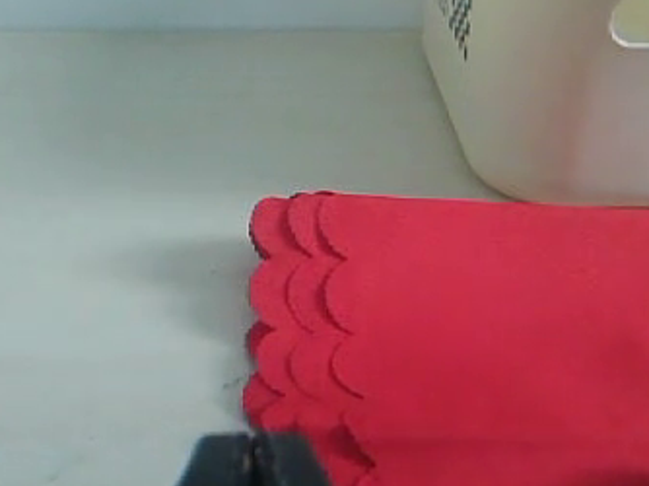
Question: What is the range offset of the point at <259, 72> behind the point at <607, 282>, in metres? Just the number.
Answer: 0.182

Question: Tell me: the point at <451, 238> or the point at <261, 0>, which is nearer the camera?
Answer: point at <451, 238>

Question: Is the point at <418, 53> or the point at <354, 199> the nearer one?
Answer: point at <354, 199>

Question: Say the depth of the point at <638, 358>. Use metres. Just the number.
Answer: 0.396

